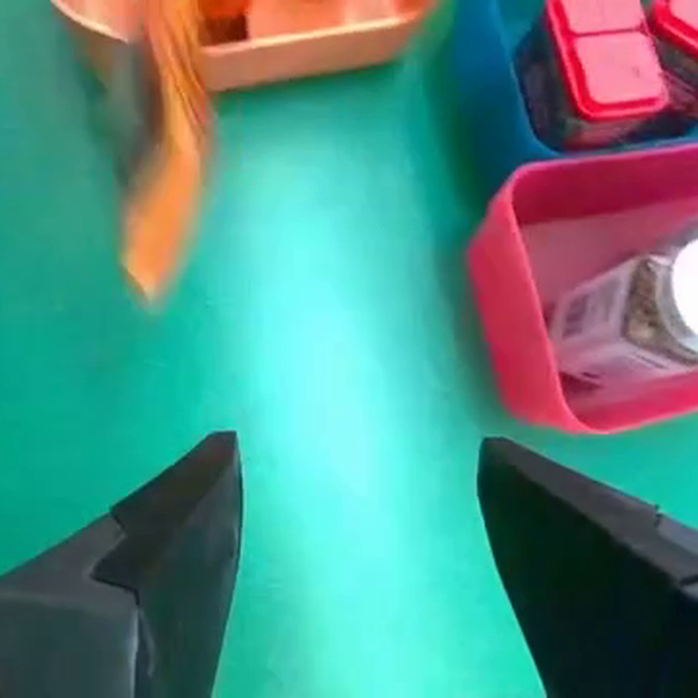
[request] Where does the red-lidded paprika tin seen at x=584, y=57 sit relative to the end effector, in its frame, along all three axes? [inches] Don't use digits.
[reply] right five inches, then up three inches, then forward nine inches
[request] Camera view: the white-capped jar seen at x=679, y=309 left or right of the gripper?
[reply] right
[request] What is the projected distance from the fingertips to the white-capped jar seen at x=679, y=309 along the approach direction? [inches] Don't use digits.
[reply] six inches
